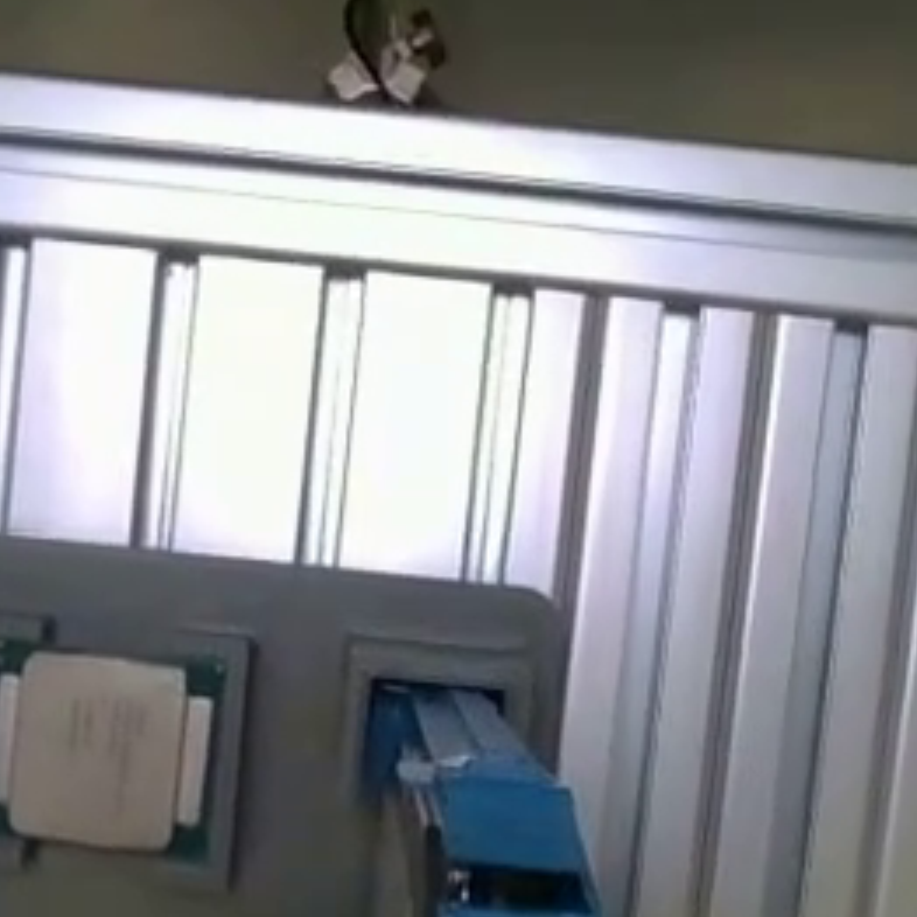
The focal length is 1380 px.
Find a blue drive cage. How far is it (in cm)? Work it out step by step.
Location: (505, 894)
Endpoints: (424, 912), (594, 886)
Size in pixels = sqrt((594 - 424)^2 + (912 - 886)^2) = 172 px
Real size: about 2.1 cm
Depth = focal length * real size / size in pixels = 1380 * 2.1 / 172 = 16.8 cm
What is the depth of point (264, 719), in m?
0.32
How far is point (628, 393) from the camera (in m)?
0.32
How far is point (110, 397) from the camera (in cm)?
32.2
